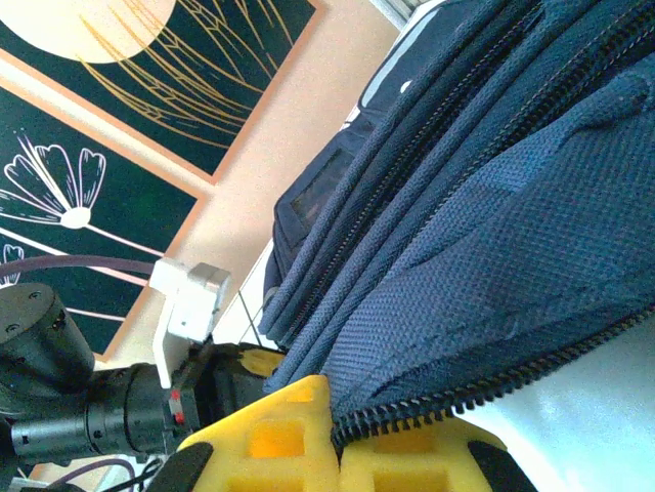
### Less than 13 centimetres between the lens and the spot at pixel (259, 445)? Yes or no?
yes

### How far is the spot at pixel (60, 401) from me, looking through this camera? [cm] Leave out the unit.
24.8

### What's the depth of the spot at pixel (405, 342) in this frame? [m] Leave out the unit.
0.064

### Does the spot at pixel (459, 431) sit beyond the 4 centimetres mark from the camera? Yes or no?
yes

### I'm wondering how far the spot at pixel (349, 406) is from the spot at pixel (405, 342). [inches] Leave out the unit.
0.6

